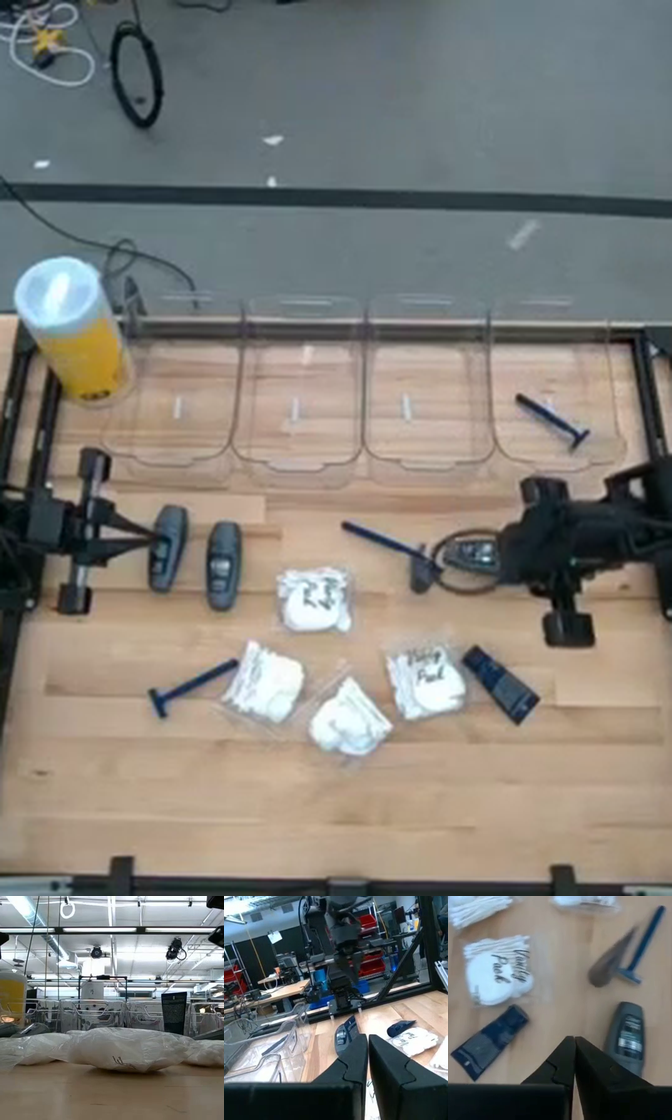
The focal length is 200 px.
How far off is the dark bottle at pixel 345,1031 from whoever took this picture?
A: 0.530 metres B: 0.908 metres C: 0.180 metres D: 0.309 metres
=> A
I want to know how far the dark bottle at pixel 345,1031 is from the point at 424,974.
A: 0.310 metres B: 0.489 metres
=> B
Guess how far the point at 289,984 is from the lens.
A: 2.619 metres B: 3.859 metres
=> A
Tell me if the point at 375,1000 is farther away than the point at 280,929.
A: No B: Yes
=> A
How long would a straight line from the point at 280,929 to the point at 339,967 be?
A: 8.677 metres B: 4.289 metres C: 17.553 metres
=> B
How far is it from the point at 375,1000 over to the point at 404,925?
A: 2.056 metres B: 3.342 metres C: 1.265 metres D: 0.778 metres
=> B
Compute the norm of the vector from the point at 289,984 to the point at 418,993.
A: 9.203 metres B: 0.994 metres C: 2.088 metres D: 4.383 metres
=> C
